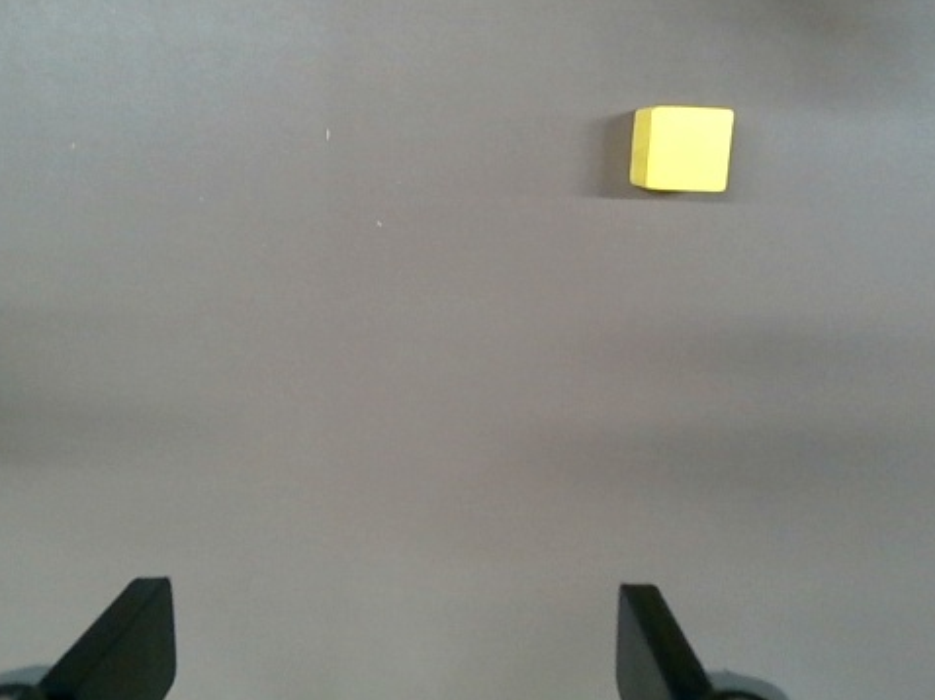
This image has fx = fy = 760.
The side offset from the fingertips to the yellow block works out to 0.15 meters to the right.
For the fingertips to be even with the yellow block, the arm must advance 0.31 meters.
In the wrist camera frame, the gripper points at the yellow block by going up.
